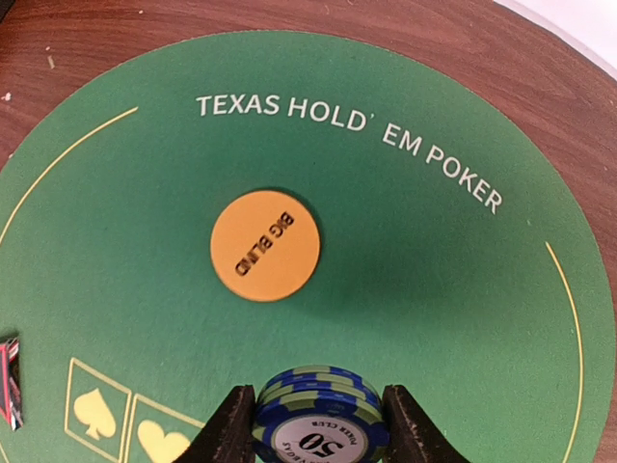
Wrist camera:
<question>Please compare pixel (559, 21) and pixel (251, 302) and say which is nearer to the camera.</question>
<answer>Pixel (251, 302).</answer>
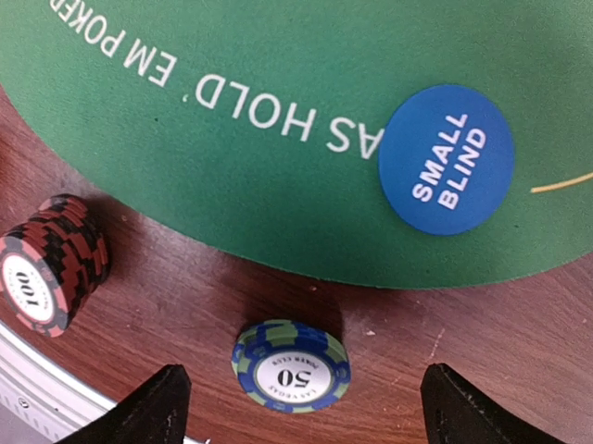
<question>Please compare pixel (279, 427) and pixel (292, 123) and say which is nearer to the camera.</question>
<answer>Pixel (292, 123).</answer>
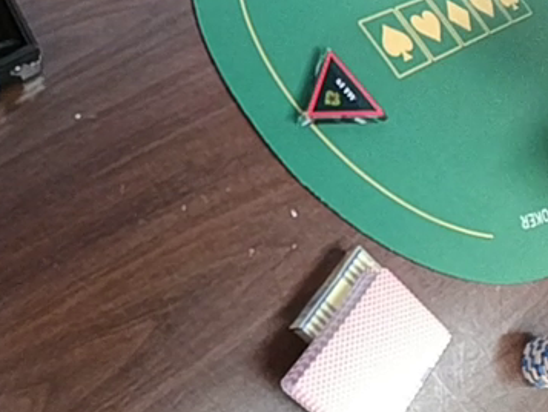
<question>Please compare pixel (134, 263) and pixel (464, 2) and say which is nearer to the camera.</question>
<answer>Pixel (134, 263).</answer>
